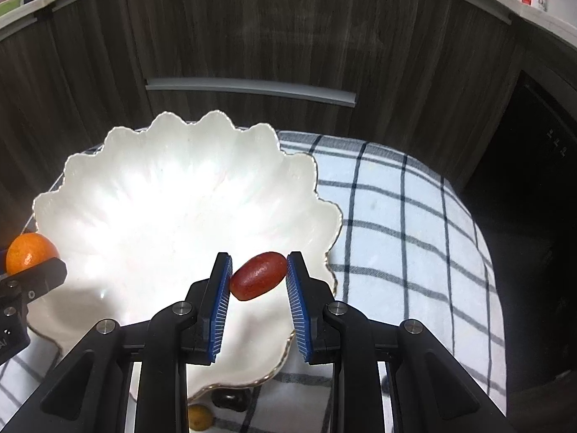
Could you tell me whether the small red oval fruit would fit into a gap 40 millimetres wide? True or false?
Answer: True
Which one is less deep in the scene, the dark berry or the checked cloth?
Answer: The dark berry
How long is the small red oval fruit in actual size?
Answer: About 30 millimetres
